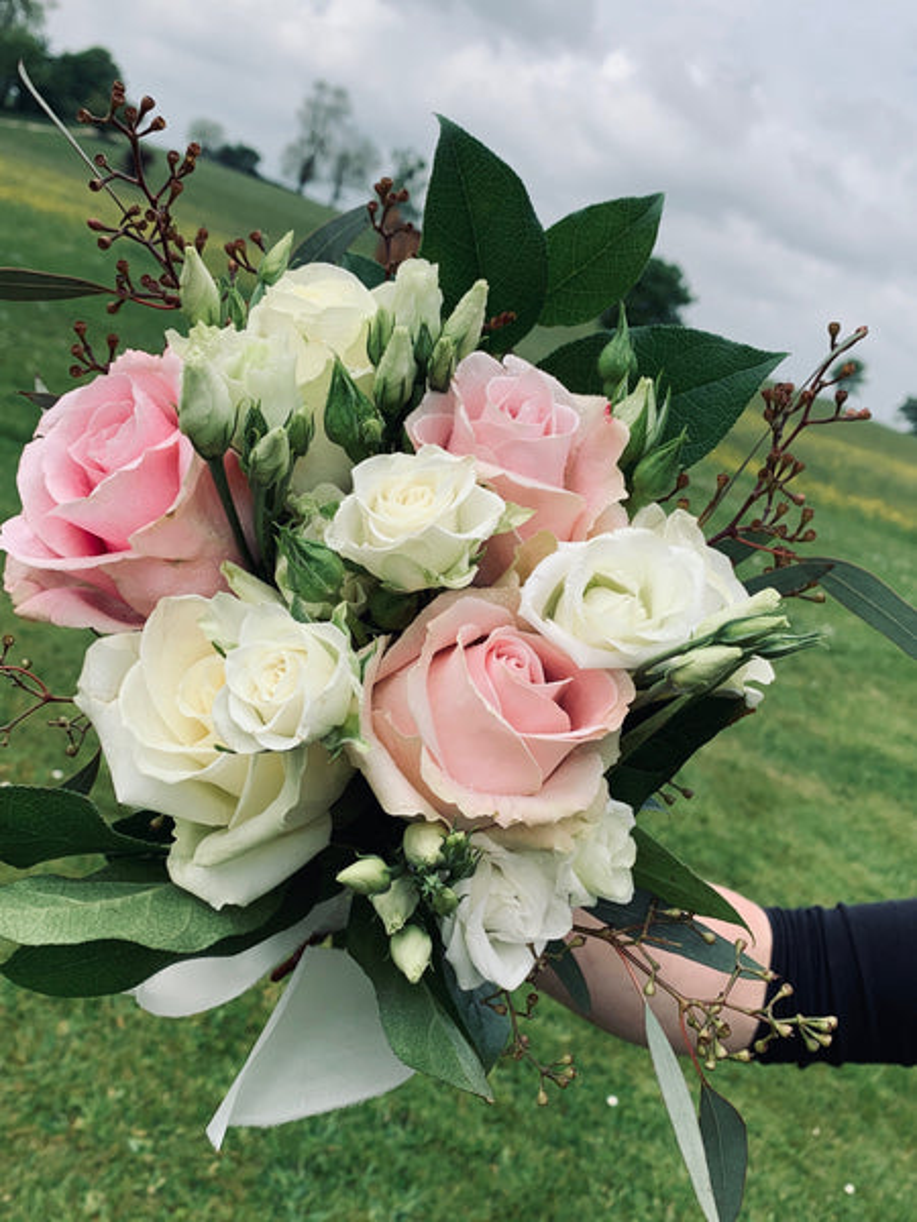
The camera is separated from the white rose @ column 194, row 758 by 44.4 cm.
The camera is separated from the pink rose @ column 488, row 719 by 43.0 cm.
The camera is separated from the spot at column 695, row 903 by 48.2 cm.
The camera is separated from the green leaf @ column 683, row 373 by 51.4 cm.
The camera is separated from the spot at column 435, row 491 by 44.4 cm.
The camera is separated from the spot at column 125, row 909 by 43.7 cm.
